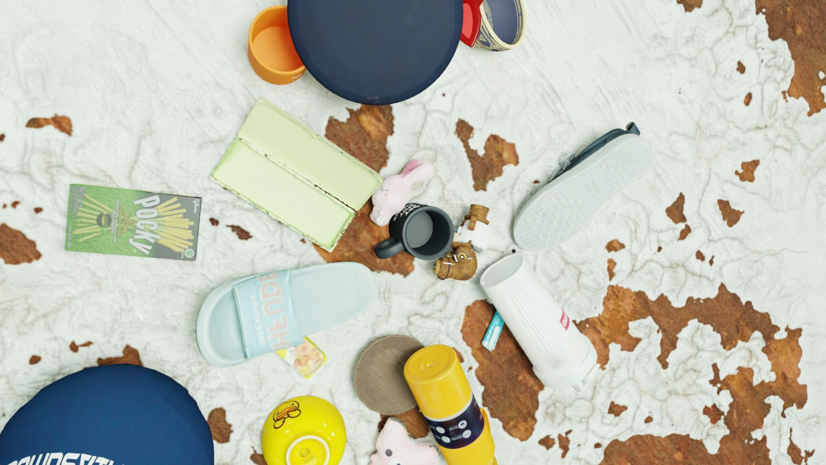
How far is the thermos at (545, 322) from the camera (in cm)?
85.7
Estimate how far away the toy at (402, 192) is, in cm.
80.0
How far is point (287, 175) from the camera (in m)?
0.75
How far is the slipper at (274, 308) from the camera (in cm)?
75.1
